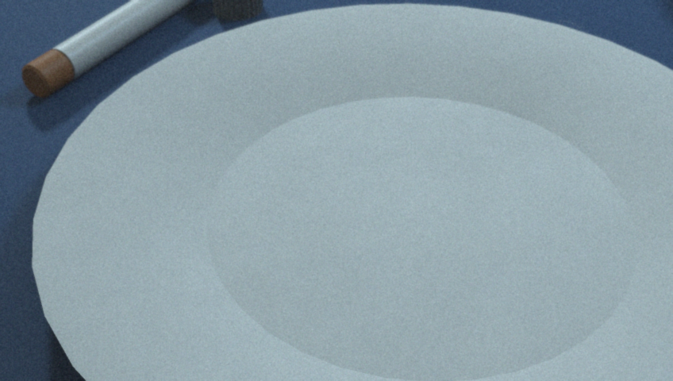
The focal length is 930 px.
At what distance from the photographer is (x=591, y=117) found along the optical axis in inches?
13.32

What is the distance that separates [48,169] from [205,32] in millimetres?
107

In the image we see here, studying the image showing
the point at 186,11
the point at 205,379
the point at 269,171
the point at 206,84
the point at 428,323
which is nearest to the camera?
the point at 205,379

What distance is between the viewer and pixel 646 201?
30.5 cm

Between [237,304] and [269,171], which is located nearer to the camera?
[237,304]

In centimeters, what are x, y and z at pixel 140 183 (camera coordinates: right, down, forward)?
(-6.4, -0.2, 30.4)

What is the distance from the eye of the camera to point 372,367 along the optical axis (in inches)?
9.99

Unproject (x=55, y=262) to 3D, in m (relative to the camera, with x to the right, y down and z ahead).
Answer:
(-0.081, 0.021, 0.269)

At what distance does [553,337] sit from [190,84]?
0.16m

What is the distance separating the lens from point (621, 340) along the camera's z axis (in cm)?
25.8

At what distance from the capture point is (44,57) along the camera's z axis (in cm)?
35.9

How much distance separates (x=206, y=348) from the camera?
0.823 ft

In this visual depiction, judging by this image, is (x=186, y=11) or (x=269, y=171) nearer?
(x=269, y=171)

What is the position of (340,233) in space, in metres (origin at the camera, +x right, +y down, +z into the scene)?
(0.001, 0.014, 0.296)

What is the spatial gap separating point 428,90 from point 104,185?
13.0cm

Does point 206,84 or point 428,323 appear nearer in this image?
point 428,323

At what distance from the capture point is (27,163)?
13.01 inches

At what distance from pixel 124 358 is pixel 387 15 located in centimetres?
19.7

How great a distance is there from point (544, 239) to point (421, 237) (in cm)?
3.9

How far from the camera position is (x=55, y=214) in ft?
0.93

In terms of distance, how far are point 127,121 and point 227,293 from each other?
0.09m

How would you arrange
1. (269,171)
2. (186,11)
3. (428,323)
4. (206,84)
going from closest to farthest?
(428,323), (269,171), (206,84), (186,11)

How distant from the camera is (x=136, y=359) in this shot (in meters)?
0.24
